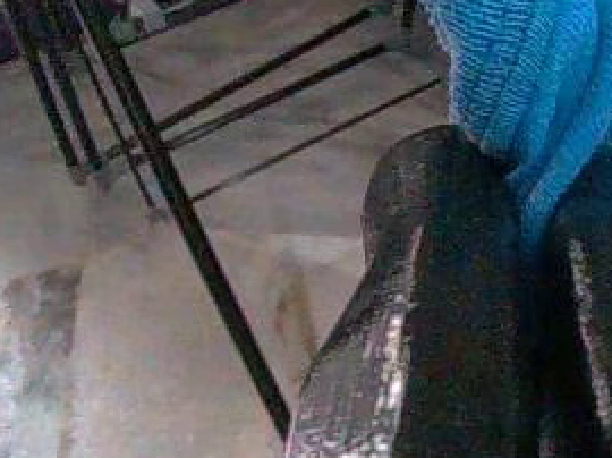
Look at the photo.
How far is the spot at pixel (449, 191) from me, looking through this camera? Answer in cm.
7.6 cm.
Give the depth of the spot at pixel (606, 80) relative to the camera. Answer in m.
0.076 m.
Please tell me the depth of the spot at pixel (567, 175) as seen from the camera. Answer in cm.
7.7 cm.
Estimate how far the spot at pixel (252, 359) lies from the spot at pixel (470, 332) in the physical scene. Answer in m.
0.681 m.
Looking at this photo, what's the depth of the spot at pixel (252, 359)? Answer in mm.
738 mm.
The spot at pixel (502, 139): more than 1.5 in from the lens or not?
Yes.
